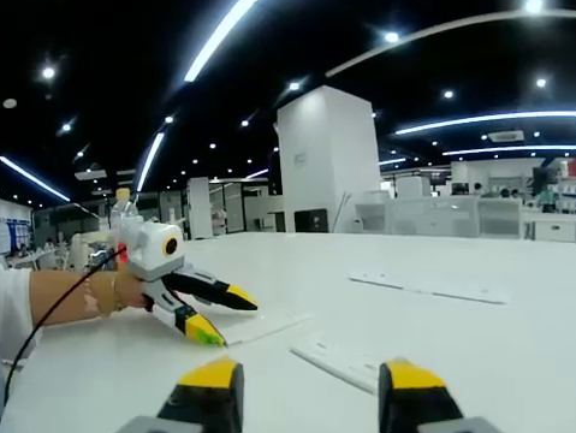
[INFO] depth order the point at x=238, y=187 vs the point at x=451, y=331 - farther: the point at x=238, y=187
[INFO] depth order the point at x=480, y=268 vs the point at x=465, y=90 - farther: the point at x=465, y=90
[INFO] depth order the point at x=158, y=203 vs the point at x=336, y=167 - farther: the point at x=158, y=203
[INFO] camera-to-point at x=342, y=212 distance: 280 cm
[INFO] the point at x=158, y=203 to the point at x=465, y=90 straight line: 663 cm
